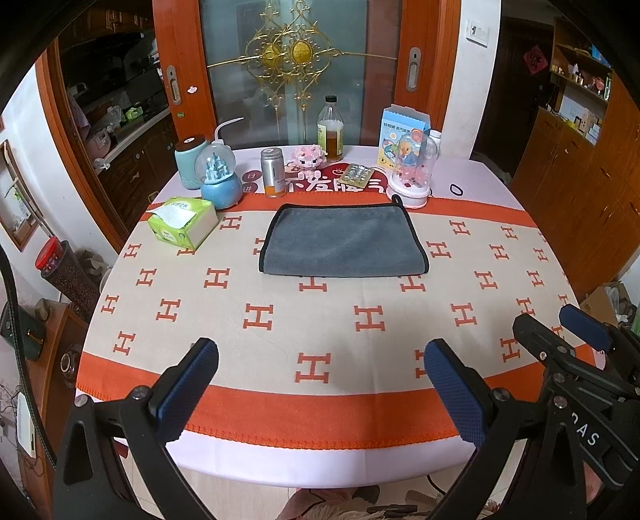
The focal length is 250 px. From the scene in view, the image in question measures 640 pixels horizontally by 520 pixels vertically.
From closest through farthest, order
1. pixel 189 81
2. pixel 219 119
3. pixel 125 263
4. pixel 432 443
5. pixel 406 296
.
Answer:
pixel 432 443 < pixel 406 296 < pixel 125 263 < pixel 189 81 < pixel 219 119

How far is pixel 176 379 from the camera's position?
75 mm

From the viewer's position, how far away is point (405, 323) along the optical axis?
368 millimetres

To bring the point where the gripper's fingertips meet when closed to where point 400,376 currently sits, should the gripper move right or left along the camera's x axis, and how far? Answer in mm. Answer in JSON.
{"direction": "right", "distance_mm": 118}

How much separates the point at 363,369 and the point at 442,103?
2.741ft

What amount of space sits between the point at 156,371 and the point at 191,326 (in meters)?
0.101

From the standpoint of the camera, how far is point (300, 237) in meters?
0.465

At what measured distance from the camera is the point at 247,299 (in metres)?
0.397

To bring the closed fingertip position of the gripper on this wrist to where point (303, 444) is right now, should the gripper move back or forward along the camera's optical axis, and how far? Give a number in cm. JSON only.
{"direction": "forward", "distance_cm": 13.0}

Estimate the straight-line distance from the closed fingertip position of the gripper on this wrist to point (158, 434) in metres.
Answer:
0.094

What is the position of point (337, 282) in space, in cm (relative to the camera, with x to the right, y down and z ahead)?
(3.2, 1.9, 41.7)

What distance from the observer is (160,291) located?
403 millimetres

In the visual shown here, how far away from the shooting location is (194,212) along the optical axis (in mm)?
444

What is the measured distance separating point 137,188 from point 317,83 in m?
1.353

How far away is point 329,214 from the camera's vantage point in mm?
507

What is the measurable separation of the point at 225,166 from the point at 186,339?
0.375m

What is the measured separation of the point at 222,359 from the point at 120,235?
1.299 m

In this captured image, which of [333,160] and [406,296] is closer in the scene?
[406,296]

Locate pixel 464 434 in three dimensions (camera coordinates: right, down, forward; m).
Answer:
(0.056, 0.063, 0.067)

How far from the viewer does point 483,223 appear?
1.708ft

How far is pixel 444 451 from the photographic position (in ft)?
0.785

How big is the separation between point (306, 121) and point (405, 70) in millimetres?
385

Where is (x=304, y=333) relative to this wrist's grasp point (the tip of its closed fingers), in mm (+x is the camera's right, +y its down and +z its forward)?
(-21, 57, 230)

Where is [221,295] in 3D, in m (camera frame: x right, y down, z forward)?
(-0.166, 0.042, 0.400)

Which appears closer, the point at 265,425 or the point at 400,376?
the point at 265,425

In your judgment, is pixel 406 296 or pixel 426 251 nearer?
pixel 406 296

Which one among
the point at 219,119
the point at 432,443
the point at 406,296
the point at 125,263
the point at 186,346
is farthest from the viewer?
the point at 219,119
